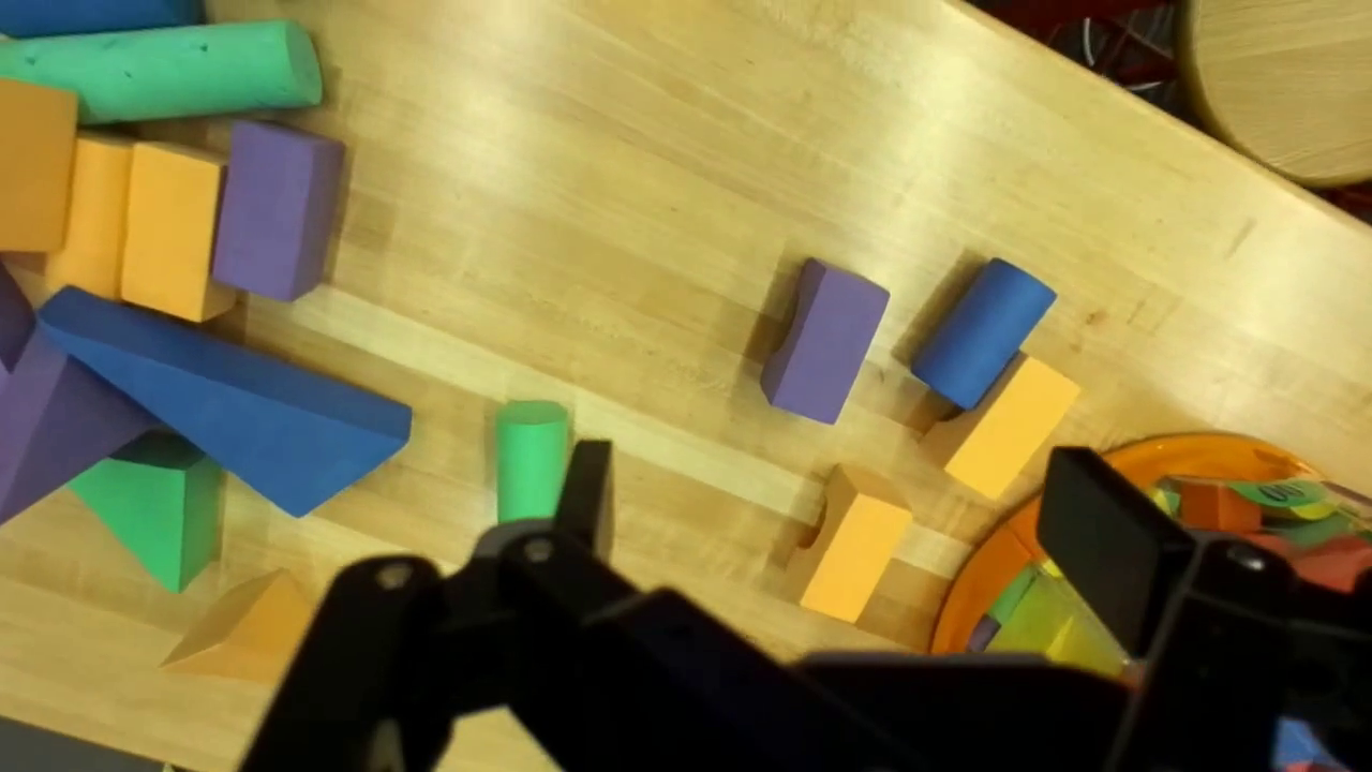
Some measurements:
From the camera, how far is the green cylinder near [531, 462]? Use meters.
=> 0.409 m
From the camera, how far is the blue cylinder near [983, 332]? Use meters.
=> 0.407 m
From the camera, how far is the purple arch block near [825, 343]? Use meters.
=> 0.398 m
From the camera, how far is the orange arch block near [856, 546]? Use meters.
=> 0.435 m
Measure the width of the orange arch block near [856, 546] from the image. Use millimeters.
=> 43 mm
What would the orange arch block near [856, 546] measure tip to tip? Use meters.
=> 0.085 m
